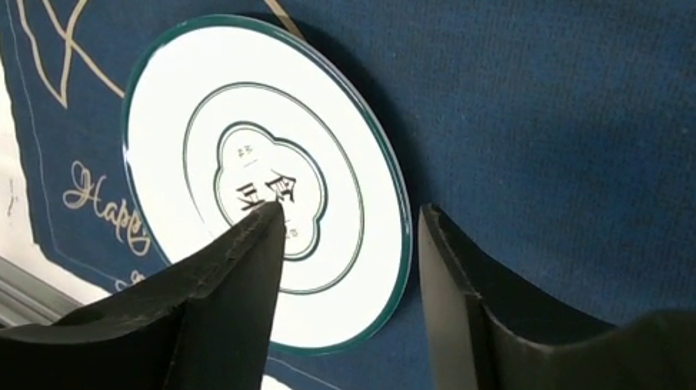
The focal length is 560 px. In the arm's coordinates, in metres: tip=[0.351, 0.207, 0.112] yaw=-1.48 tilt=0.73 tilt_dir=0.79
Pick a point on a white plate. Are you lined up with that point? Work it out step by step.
White plate: at (242, 119)
Going straight down, the gripper lands at: (474, 126)
Offset right in the image ≈ -0.121 m
Offset up in the image ≈ -0.013 m
Image right, in the arm's axes = (cos(yaw), sin(yaw)) = (cos(-1.48), sin(-1.48)) = (0.091, -0.996)
Image up, in the arm's axes = (-sin(yaw), cos(yaw)) = (0.996, 0.091)
Move = offset right × image right + offset up × image up = -0.121 × (0.091, -0.996) + (-0.013) × (0.996, 0.091) = (-0.024, 0.119) m
Goal = tip + move = (0.351, 0.207) + (-0.024, 0.119) = (0.327, 0.326) m
Length of the move = √((-0.024)² + 0.119²) = 0.121 m
Lined up (within 0.02 m)? 0.121 ≥ 0.02, so no
